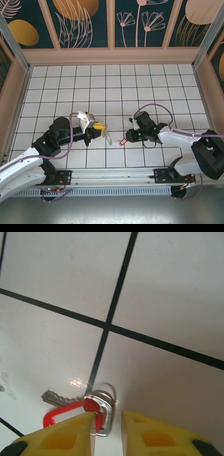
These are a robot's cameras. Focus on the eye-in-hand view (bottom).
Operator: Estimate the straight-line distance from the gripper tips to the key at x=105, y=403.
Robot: 0.7 inches.
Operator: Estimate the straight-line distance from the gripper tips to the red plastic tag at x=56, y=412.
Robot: 1.9 inches.
